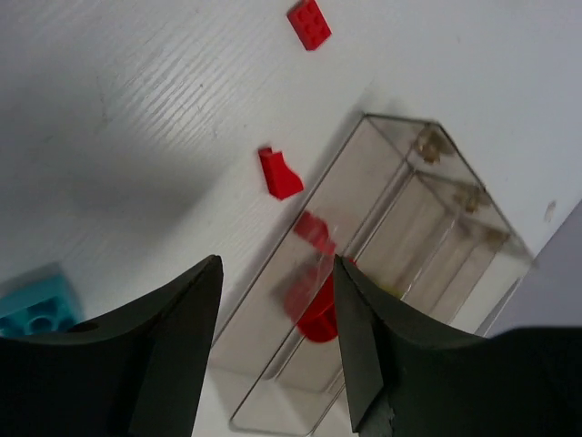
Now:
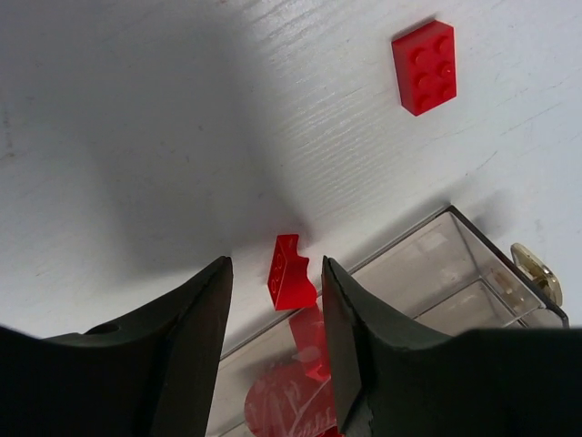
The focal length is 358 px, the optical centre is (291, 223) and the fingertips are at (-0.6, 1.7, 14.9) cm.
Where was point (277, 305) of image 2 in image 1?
[279, 197]
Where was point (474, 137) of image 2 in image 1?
[357, 62]
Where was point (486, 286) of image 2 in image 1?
[424, 178]
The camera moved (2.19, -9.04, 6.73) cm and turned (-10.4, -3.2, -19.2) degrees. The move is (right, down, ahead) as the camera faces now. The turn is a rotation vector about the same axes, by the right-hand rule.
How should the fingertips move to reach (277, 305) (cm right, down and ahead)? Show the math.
In image 1: (279, 197)
Lens distortion: small
Corrected for the turn = (279, 197) rotated by (10.4, 3.2, 19.2) degrees = (319, 132)
Shift in y = 132 − 305 = -173 px
Pixels from centre = 132 − 223 = -91 px
Depth = (focal length × move down − pixels from centre × move ahead) ÷ shift = (358 × (-9.04) − (-91) × 6.73) ÷ (-173) = (-3236.32 − (-612.43)) ÷ (-173) = -2623.89 ÷ (-173) = 15.2 cm
Right of the camera = (x − centre x) × depth ÷ focal length = (277 − 291) × 15.2 ÷ 358 = -0.6 cm
Down from the camera = (y − centre y) × depth ÷ focal length = (305 − 223) × 15.2 ÷ 358 = 3.5 cm
From the fingertips = (right, down, depth) − fingertips = (-0.6, 3.5, 15.2) − (-0.6, 1.7, 14.9) = (0.0, 1.8, 0.3) cm
Would the fingertips close on that exact spot? maybe
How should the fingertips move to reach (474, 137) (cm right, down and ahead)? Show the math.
In image 1: (357, 62)
Lens distortion: small
Corrected for the turn = (357, 62) rotated by (10.4, 3.2, 19.2) degrees = (452, 13)
Shift in y = 13 − 137 = -124 px
Pixels from centre = 13 − 223 = -210 px
Depth = (focal length × move down − pixels from centre × move ahead) ÷ shift = (358 × (-9.04) − (-210) × 6.73) ÷ (-124) = (-3236.32 − (-1413.3)) ÷ (-124) = -1823.02 ÷ (-124) = 14.7 cm
Right of the camera = (x − centre x) × depth ÷ focal length = (474 − 291) × 14.7 ÷ 358 = 7.5 cm
Down from the camera = (y − centre y) × depth ÷ focal length = (137 − 223) × 14.7 ÷ 358 = -3.5 cm
From the fingertips = (right, down, depth) − fingertips = (7.5, -3.5, 14.7) − (-0.6, 1.7, 14.9) = (8.1, -5.2, -0.2) cm
Would the fingertips close on that exact spot? no
